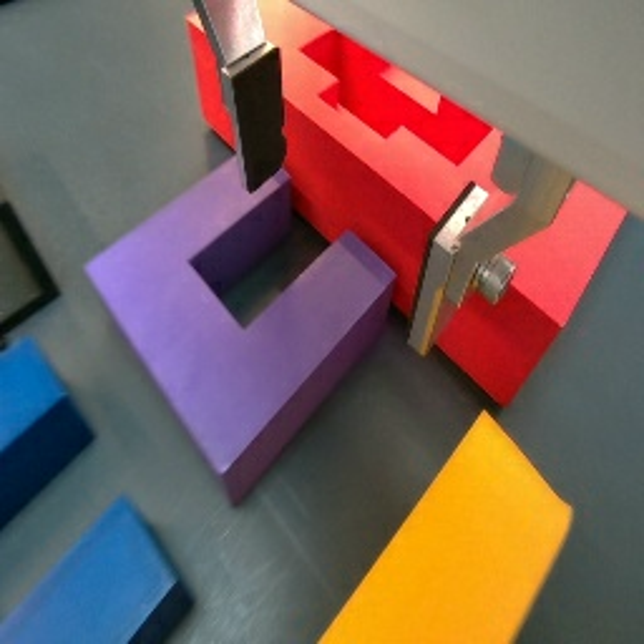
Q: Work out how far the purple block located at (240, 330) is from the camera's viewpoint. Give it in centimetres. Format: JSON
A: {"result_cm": 16.1}
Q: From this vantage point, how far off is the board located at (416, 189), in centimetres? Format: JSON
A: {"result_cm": 16.6}
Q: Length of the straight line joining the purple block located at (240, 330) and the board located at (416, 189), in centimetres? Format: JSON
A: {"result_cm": 8.6}
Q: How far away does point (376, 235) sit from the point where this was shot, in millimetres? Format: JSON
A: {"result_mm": 189}
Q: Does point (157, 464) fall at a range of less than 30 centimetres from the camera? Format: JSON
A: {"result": true}
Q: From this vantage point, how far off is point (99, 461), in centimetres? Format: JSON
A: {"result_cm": 16.5}
